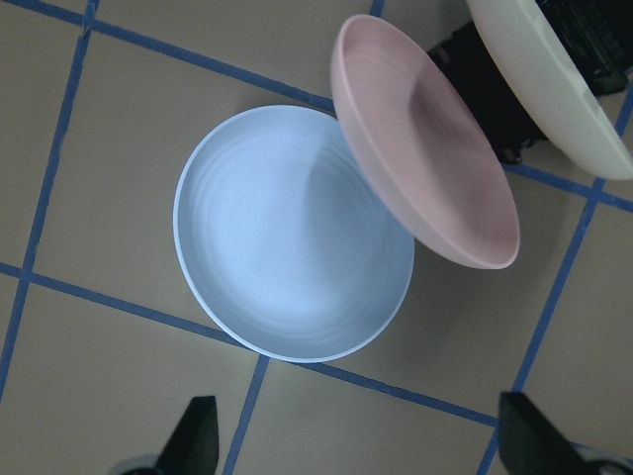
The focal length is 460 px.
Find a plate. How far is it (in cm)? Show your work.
Position in the image: (295, 257)
Opposite edges: (214, 129), (357, 348)
Size in pixels = sqrt((357 - 214)**2 + (348 - 129)**2) = 262 px
Actual size ~ 21.7 cm
Depth = focal length * actual size / size in pixels = 460 * 21.7 / 262 = 38.1 cm
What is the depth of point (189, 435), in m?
0.118
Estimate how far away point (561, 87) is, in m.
0.253
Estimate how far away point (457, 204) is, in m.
0.347
